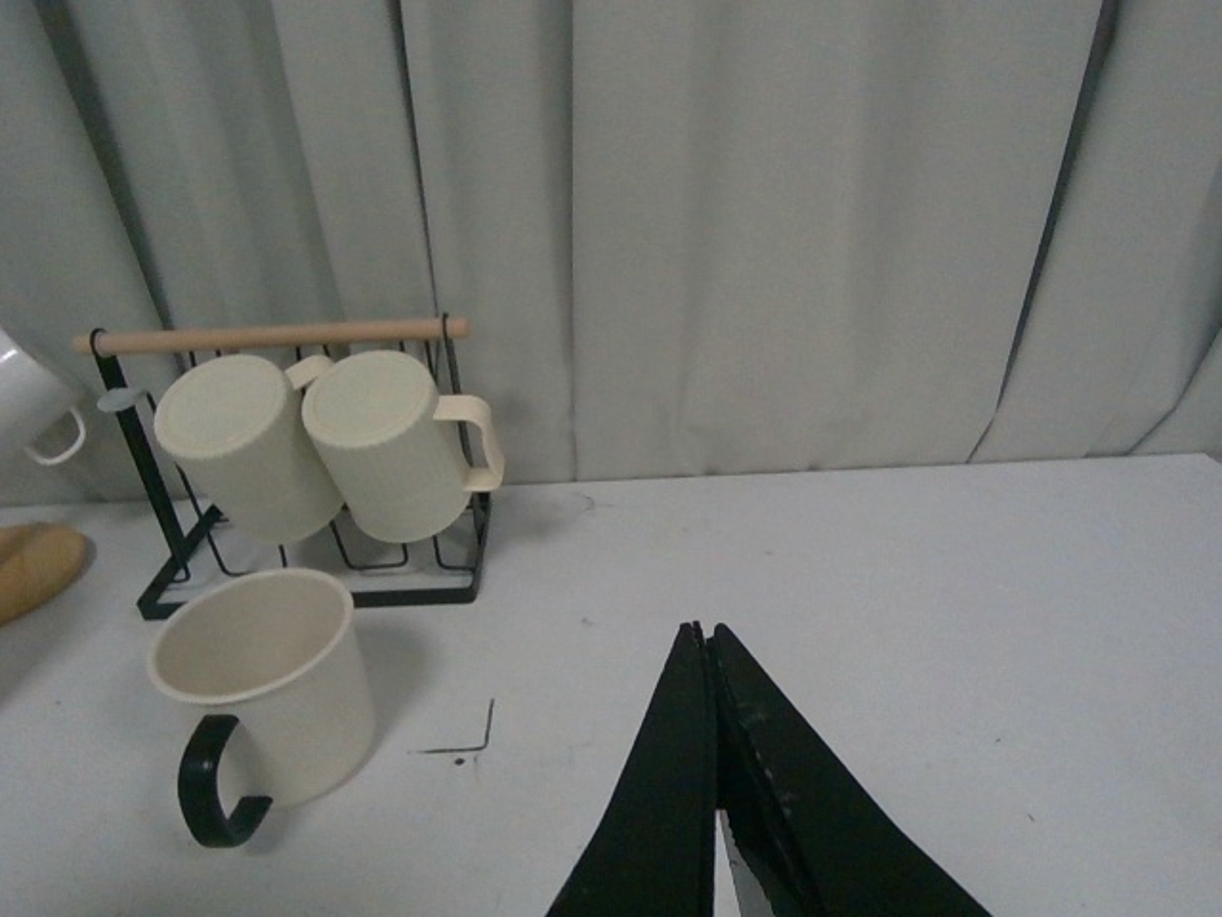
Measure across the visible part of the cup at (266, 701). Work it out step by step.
Actual size ≈ 11.6 cm
Edges: (237, 580), (291, 805)
Size in pixels = sqrt((291 - 237)^2 + (805 - 580)^2) = 231 px
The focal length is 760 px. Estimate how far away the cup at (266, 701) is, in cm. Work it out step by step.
Distance = focal length * actual size / size in pixels = 760 * 11.6 / 231 = 38.2 cm
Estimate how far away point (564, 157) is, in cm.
48.0
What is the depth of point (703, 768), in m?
0.072
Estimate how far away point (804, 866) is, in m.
0.061
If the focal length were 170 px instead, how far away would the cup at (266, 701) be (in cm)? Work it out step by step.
Distance = focal length * actual size / size in pixels = 170 * 11.6 / 231 = 8.5 cm
